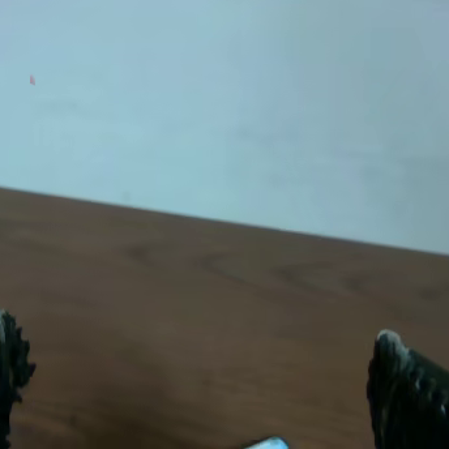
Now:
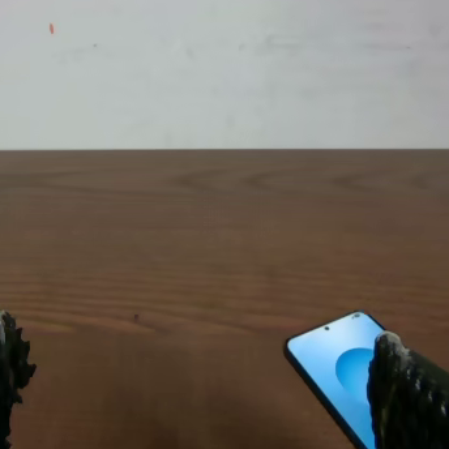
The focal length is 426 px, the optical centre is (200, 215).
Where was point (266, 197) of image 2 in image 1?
[216, 285]
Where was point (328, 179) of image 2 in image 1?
[276, 270]
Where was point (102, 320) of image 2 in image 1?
[39, 419]
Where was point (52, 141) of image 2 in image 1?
[17, 182]
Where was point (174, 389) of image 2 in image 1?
out of view
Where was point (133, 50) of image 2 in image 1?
[111, 114]
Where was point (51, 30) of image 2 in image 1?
[32, 81]
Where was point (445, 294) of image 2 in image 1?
[357, 423]
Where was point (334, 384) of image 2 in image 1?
out of view
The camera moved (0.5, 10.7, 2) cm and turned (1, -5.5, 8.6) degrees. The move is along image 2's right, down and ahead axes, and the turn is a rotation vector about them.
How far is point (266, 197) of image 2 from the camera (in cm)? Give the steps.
Match in image 1: (216, 285)
Lens distortion: small
Corrected for the turn = (216, 285) rotated by (-1, 5.5, -8.6) degrees = (268, 287)
Disparity in y = 287 - 197 = 90 px
Pixels from centre = 287 - 215 = 72 px
Depth = (focal length · move down - pixels from centre · move ahead) / disparity = (426 · 10.7 - 72 · 2) / 90 = (4558.2 - 144) / 90 = 4414.2 / 90 = 49.0 cm
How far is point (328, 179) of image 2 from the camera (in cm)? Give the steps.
Match in image 1: (276, 270)
Lens distortion: small
Corrected for the turn = (276, 270) rotated by (-1, 5.5, -8.6) degrees = (327, 263)
Disparity in y = 263 - 179 = 84 px
Pixels from centre = 263 - 215 = 48 px
Depth = (focal length · move down - pixels from centre · move ahead) / disparity = (426 · 10.7 - 48 · 2) / 84 = (4558.2 - 96) / 84 = 4462.2 / 84 = 53.1 cm
